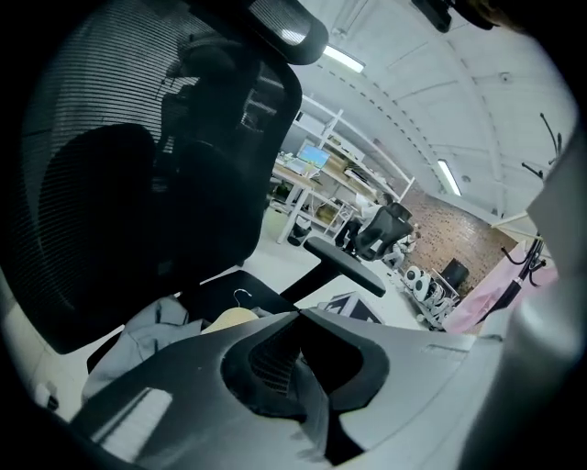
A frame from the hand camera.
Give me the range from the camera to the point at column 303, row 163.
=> 157 cm, roughly.
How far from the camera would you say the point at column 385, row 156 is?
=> About 200 cm.
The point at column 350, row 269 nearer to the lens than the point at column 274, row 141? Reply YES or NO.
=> NO
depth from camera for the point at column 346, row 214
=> It's about 224 cm away.
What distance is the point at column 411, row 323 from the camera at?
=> I'd say 144 cm.
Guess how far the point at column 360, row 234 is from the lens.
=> 164 cm.
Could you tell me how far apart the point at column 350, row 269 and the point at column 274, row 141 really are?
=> Somewhere around 36 cm.
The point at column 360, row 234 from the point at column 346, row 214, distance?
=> They're about 69 cm apart.
